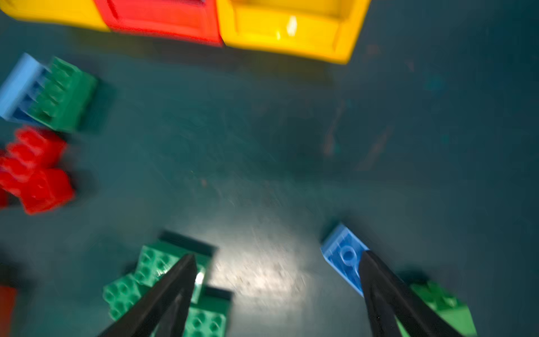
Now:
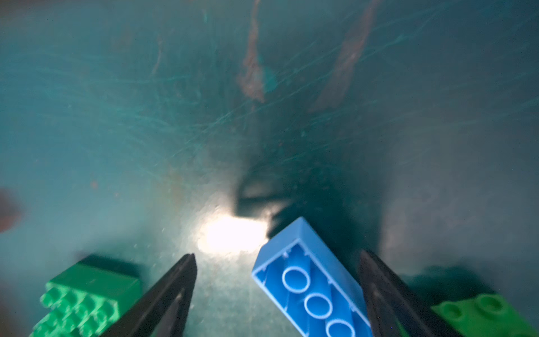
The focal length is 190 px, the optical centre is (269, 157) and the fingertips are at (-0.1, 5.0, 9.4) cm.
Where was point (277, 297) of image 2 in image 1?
[338, 266]
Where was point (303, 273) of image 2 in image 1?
[354, 253]
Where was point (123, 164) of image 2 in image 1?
[233, 173]
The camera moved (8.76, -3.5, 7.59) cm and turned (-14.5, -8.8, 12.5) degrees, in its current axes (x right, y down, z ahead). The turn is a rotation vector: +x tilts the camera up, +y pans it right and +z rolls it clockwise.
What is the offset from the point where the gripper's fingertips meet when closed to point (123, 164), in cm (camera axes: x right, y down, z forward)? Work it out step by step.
Match in image 1: (233, 173)
Lens distortion: small
Without the rotation = (233, 173) rotated by (14.5, 8.8, -12.5) degrees = (261, 129)
Shift in x = 261 - 123 = 138 px
Pixels from centre = 261 - 269 = -8 px
Depth = (focal length * move right - pixels from centre * move ahead) / shift = (190 * 8.76 - (-8) * 7.59) / 138 = (1664.4 - (-60.72)) / 138 = 1725.12 / 138 = 12.5 cm
Right of the camera = (x - centre x) * depth / focal length = (123 - 269) * 12.5 / 190 = -9.6 cm
Down from the camera = (y - centre y) * depth / focal length = (164 - 157) * 12.5 / 190 = 0.5 cm
From the fingertips = (right, down, depth) - fingertips = (-9.6, 0.5, 12.5) - (-0.1, 5.0, 9.4) = (-9.5, -4.5, 3.1) cm
Between the fingers? no
